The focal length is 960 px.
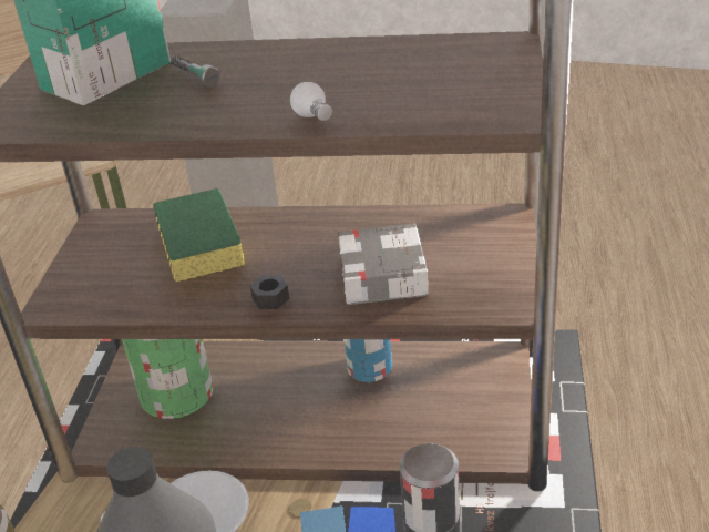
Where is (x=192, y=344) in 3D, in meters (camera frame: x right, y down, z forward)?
(-0.177, 0.085, 1.054)

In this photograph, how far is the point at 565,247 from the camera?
2.903 meters

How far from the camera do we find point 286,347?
118.3 centimetres

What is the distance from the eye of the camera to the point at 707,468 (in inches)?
85.11

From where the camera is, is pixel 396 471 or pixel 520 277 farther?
pixel 396 471

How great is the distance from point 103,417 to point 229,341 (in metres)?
0.180

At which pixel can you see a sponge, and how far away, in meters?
(198,235), 0.981 meters

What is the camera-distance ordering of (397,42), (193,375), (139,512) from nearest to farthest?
(139,512) → (397,42) → (193,375)

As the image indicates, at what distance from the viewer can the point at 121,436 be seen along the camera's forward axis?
108.1cm

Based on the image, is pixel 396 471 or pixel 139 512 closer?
pixel 139 512

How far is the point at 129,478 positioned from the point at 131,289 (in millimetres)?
365

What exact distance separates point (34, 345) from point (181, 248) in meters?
1.921

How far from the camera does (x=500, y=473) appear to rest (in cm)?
99.3

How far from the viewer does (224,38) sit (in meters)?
2.160

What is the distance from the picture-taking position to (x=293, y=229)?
1036 millimetres

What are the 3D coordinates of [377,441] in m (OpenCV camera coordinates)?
(0.025, 0.190, 1.042)

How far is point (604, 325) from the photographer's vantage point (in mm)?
2595

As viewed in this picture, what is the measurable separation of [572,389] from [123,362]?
541 mm

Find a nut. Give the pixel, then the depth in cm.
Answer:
(269, 292), 91.9 cm

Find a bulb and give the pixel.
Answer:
(310, 101)

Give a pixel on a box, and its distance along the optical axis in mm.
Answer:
(382, 264), 919 mm
